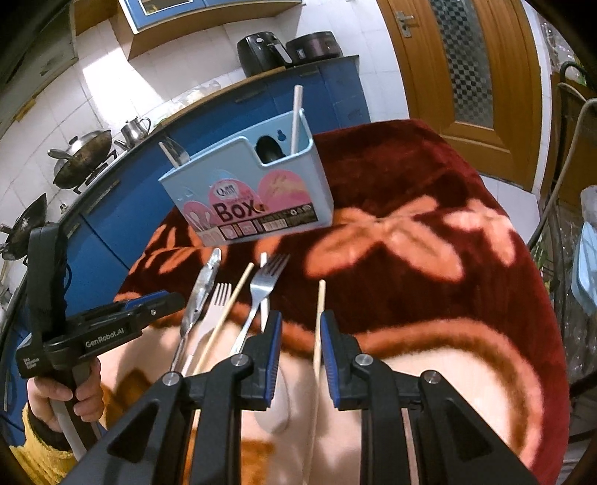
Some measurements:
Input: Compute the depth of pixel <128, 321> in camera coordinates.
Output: Roughly 0.125 meters from the viewpoint.
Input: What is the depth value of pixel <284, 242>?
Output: I'd estimate 0.243 meters.
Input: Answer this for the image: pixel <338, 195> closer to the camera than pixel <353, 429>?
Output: no
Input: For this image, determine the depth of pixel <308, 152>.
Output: Pixel <308, 152> sits about 0.198 meters away.
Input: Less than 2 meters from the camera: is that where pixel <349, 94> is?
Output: yes
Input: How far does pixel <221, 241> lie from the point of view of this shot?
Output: 0.288 meters or so.
